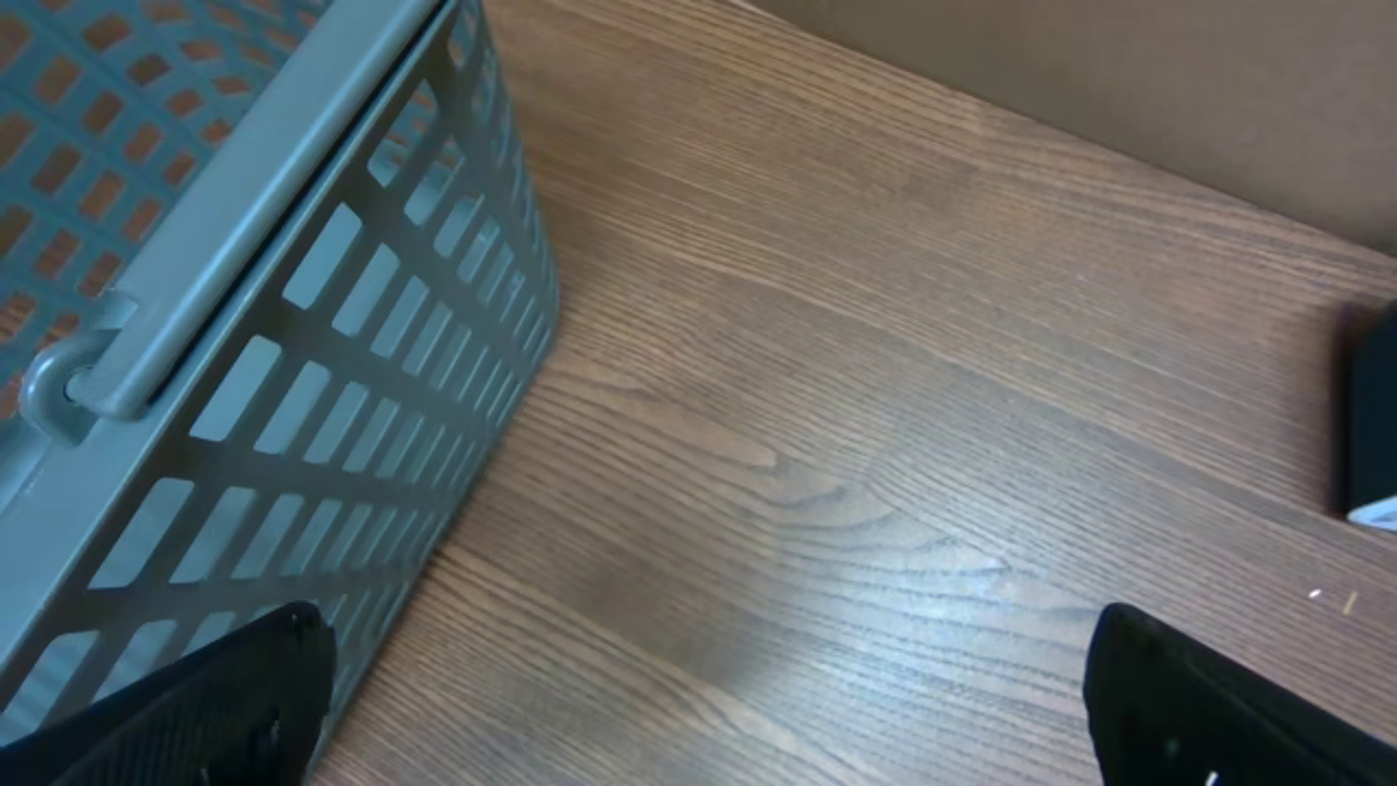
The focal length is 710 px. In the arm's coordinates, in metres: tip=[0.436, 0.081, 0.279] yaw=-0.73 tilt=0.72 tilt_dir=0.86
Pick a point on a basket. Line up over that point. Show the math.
Basket: pixel (241, 328)
Where the gripper would land: (711, 604)
Error right in the image ≈ -0.088 m
Error up in the image ≈ 0.055 m
Image right, in the arm's axes = (cos(yaw), sin(yaw)) = (cos(-0.73), sin(-0.73)) = (0.745, -0.667)
Image up, in the arm's axes = (-sin(yaw), cos(yaw)) = (0.667, 0.745)
Move = error right × image right + error up × image up = -0.088 × (0.745, -0.667) + 0.055 × (0.667, 0.745) = (-0.029, 0.100) m
New position = tip + move = (0.436, 0.081) + (-0.029, 0.100) = (0.407, 0.181) m
Length of the move = √((-0.029)² + 0.100²) = 0.104 m
Lined up before the move (within 0.02 m)? 0.104 ≥ 0.02, so no
